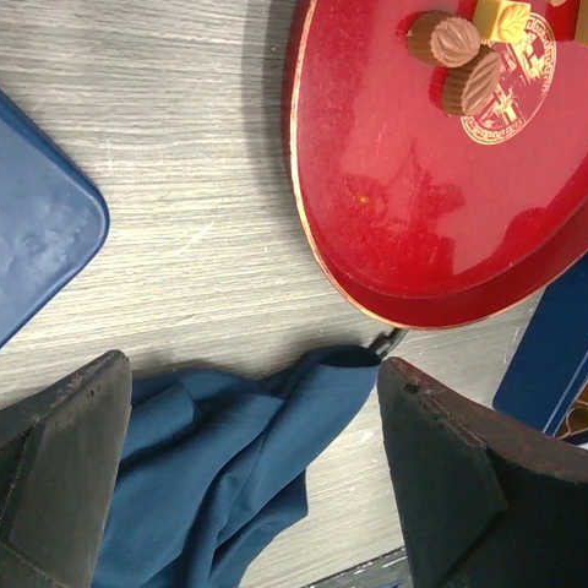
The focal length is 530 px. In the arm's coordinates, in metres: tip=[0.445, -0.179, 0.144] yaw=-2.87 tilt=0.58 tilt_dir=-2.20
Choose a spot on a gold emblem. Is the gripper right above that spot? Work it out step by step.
Gold emblem: at (496, 123)
Going straight down, the gripper lands at: (134, 217)
Error right in the picture ≈ 0.214 m
Error up in the picture ≈ 0.026 m
Picture right, in the arm's axes = (cos(yaw), sin(yaw)) = (cos(-2.87), sin(-2.87)) = (-0.963, -0.268)
Picture up, in the arm's axes = (-sin(yaw), cos(yaw)) = (0.268, -0.963)
Move = error right × picture right + error up × picture up = 0.214 × (-0.963, -0.268) + 0.026 × (0.268, -0.963) = (-0.199, -0.082) m
Goal = tip + move = (0.445, -0.179) + (-0.199, -0.082) = (0.246, -0.261) m
Distance to move = √((-0.199)² + (-0.082)²) = 0.215 m
Lined up (within 0.02 m)? 0.215 ≥ 0.02, so no
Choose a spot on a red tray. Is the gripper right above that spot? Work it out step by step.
Red tray: at (453, 205)
Going straight down, the gripper lands at: (134, 217)
Error right in the picture ≈ 0.198 m
Error up in the picture ≈ -0.025 m (measured in the arm's xy plane; from this camera angle, the point appears above the landing spot)
Picture right, in the arm's axes = (cos(yaw), sin(yaw)) = (cos(-2.87), sin(-2.87)) = (-0.963, -0.268)
Picture up, in the arm's axes = (-sin(yaw), cos(yaw)) = (0.268, -0.963)
Move = error right × picture right + error up × picture up = 0.198 × (-0.963, -0.268) + (-0.025) × (0.268, -0.963) = (-0.197, -0.029) m
Goal = tip + move = (0.445, -0.179) + (-0.197, -0.029) = (0.248, -0.208) m
Distance to move = √((-0.197)² + (-0.029)²) = 0.199 m
Lined up (within 0.02 m)? 0.199 ≥ 0.02, so no
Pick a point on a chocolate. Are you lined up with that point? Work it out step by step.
Chocolate: at (442, 39)
Going straight down, the gripper lands at: (134, 217)
Error right in the picture ≈ 0.148 m
Error up in the picture ≈ 0.072 m
Picture right, in the arm's axes = (cos(yaw), sin(yaw)) = (cos(-2.87), sin(-2.87)) = (-0.963, -0.268)
Picture up, in the arm's axes = (-sin(yaw), cos(yaw)) = (0.268, -0.963)
Move = error right × picture right + error up × picture up = 0.148 × (-0.963, -0.268) + 0.072 × (0.268, -0.963) = (-0.123, -0.109) m
Goal = tip + move = (0.445, -0.179) + (-0.123, -0.109) = (0.322, -0.288) m
Distance to move = √((-0.123)² + (-0.109)²) = 0.164 m
Lined up (within 0.02 m)? 0.164 ≥ 0.02, so no
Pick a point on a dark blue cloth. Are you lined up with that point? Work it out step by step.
Dark blue cloth: at (229, 434)
Going straight down, the gripper lands at: (134, 217)
Error right in the picture ≈ 0.032 m
Error up in the picture ≈ -0.126 m
Picture right, in the arm's axes = (cos(yaw), sin(yaw)) = (cos(-2.87), sin(-2.87)) = (-0.963, -0.268)
Picture up, in the arm's axes = (-sin(yaw), cos(yaw)) = (0.268, -0.963)
Move = error right × picture right + error up × picture up = 0.032 × (-0.963, -0.268) + (-0.126) × (0.268, -0.963) = (-0.065, 0.113) m
Goal = tip + move = (0.445, -0.179) + (-0.065, 0.113) = (0.380, -0.066) m
Distance to move = √((-0.065)² + 0.113²) = 0.130 m
Lined up (within 0.02 m)? 0.130 ≥ 0.02, so no
